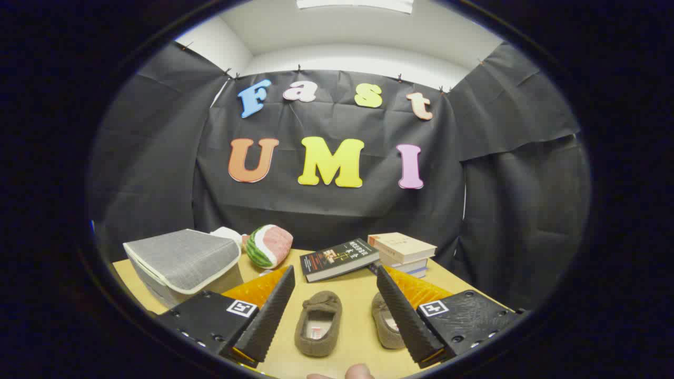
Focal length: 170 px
At what distance from the camera does the dark book at [338, 259] appear, in inches? Roughly is fine. Don't use digits.
Answer: twenty-one inches
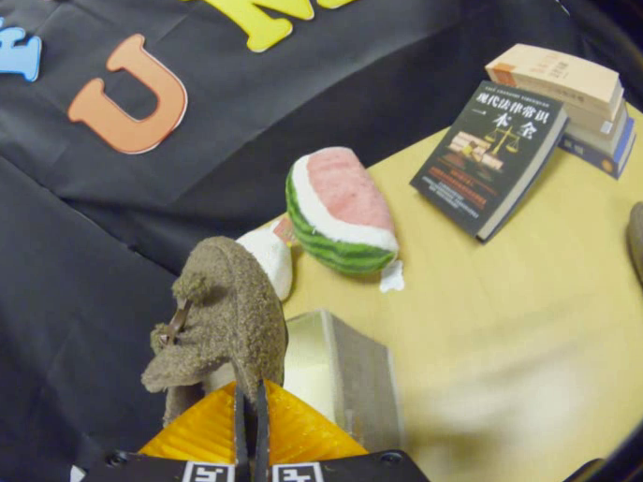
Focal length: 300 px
At what distance from the camera does the spot at [456, 110] appear, in inches? Roughly is fine. Don't use digits.
Answer: twenty-seven inches
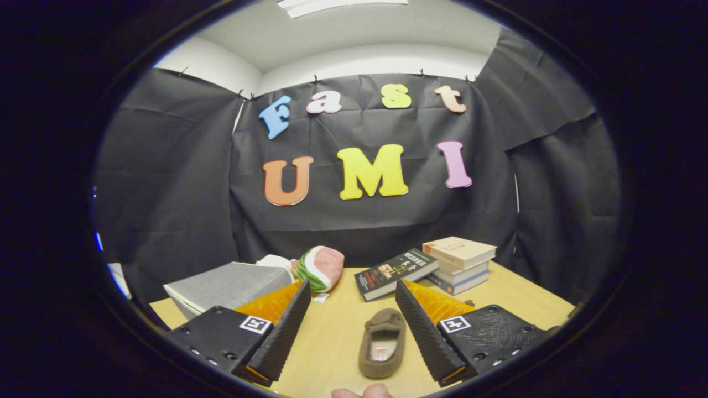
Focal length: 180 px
At what distance from the camera does the spot at [362, 181] appear, in inches? Roughly is fine. Don't use digits.
Answer: thirty-seven inches
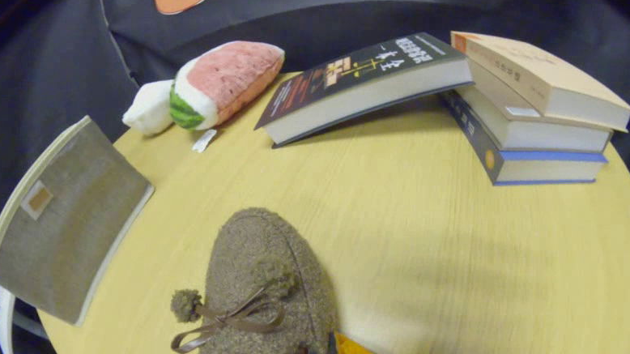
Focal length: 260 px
At what distance from the camera does the wooden desk at [471, 266] appear, in inches? Roughly is fine. Don't use digits.
Answer: six inches
